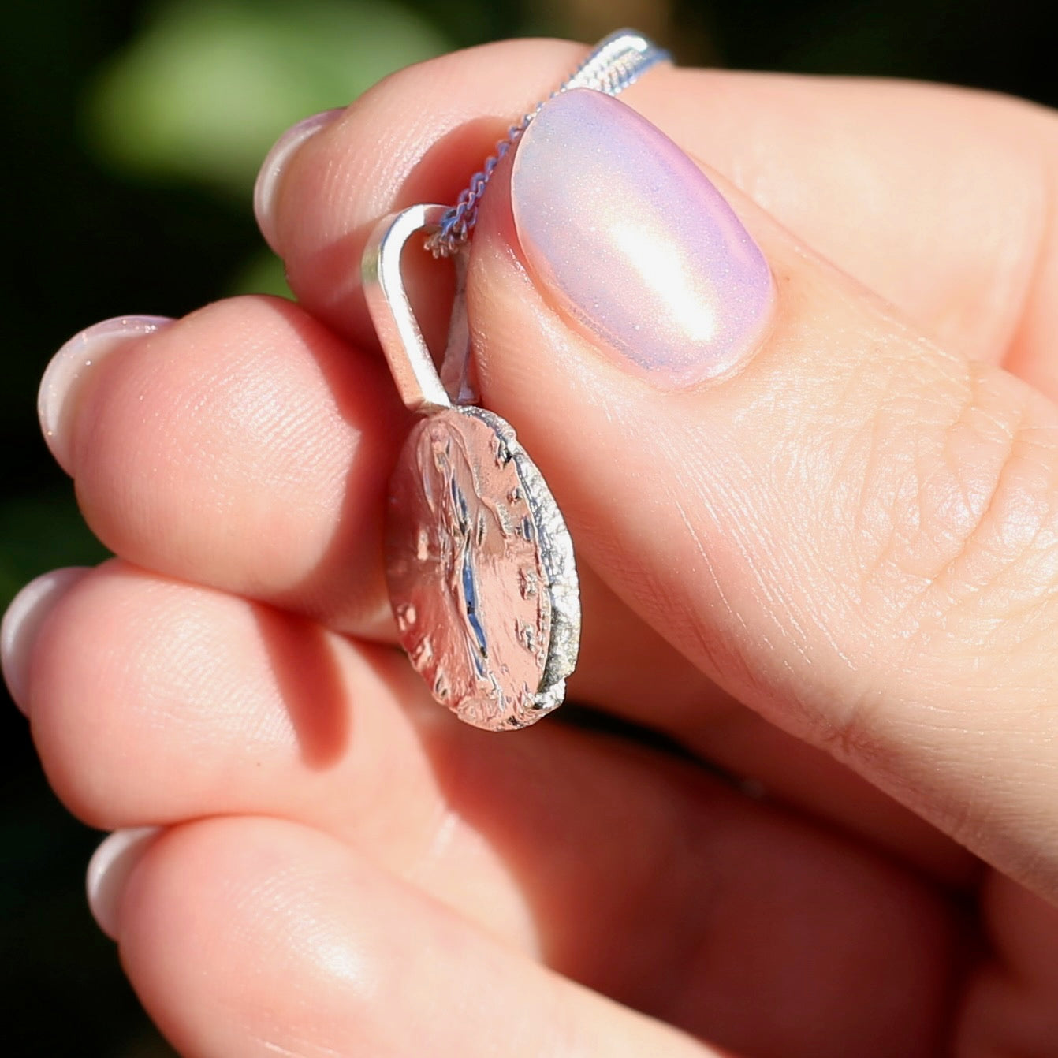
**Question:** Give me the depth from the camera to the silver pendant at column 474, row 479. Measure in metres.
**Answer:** about 0.085 metres

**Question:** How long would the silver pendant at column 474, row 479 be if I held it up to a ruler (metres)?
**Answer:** about 0.028 metres

